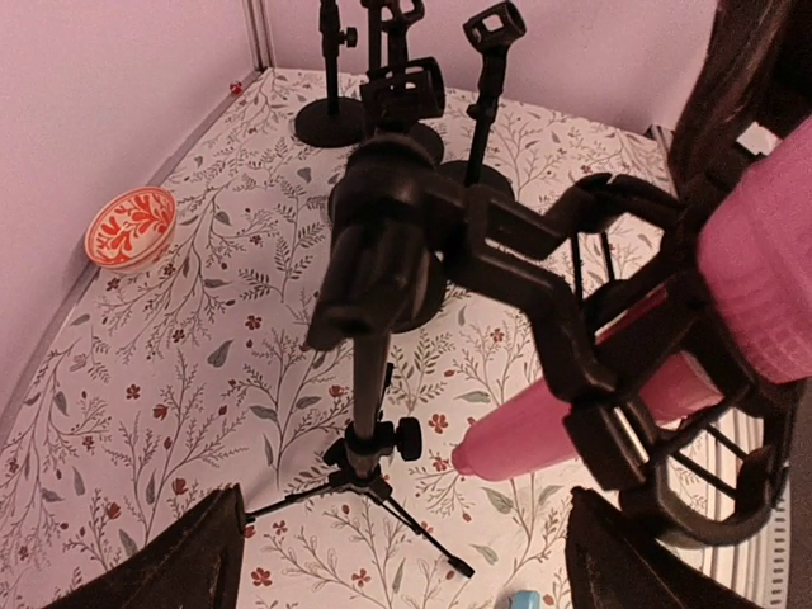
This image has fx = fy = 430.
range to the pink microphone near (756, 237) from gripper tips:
9.5 cm
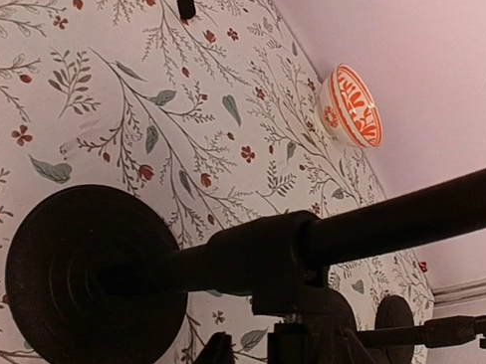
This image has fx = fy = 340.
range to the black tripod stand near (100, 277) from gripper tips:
11.4 cm
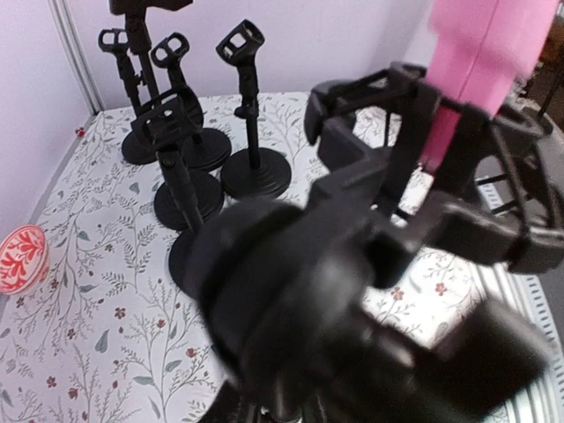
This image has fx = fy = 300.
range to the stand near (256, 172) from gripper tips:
37.8 cm
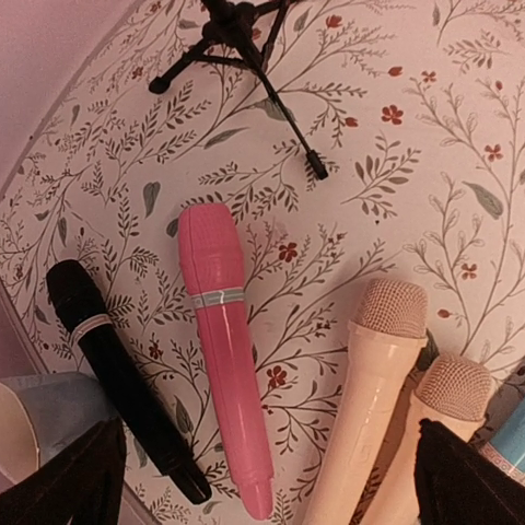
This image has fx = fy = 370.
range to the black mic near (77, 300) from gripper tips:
24.9 cm
